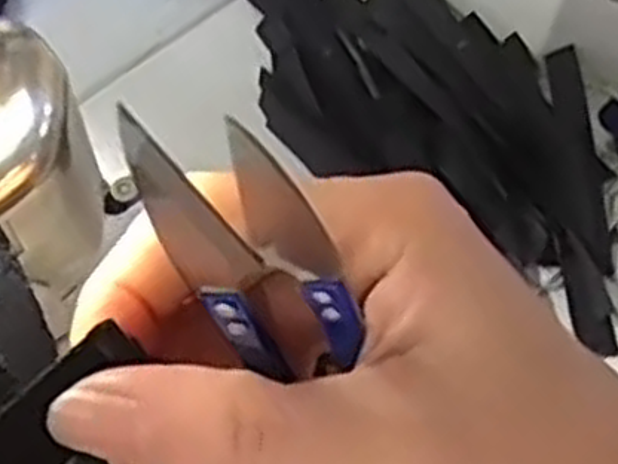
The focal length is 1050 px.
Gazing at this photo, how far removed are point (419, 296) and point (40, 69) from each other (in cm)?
10.0

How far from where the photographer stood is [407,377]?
178mm

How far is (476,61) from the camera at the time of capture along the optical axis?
42.6 centimetres

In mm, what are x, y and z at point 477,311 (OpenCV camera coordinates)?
(30, 14, 188)

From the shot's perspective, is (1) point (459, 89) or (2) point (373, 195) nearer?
(2) point (373, 195)

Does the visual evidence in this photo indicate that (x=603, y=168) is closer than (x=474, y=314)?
No

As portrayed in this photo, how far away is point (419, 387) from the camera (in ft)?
0.584

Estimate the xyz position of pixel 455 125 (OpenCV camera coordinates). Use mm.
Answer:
(55, -40, 395)

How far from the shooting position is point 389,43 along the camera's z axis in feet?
1.389

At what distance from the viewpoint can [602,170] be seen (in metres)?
0.416

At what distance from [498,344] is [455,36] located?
0.267 metres

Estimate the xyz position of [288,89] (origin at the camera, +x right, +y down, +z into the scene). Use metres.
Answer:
(-0.008, -0.056, 0.418)

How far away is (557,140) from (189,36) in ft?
0.520

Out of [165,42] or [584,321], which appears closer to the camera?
[584,321]

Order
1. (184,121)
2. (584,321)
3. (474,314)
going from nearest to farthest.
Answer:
(474,314), (584,321), (184,121)

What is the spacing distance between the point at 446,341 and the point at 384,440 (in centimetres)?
2.1

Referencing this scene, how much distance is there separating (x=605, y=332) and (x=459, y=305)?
0.715 feet

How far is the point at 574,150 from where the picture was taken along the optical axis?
41.2cm

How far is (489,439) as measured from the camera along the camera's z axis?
180mm

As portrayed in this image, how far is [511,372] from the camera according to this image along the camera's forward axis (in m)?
0.185

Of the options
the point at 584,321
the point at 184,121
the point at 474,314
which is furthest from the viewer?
the point at 184,121

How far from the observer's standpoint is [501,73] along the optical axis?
0.425 m

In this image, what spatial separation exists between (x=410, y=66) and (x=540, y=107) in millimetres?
56
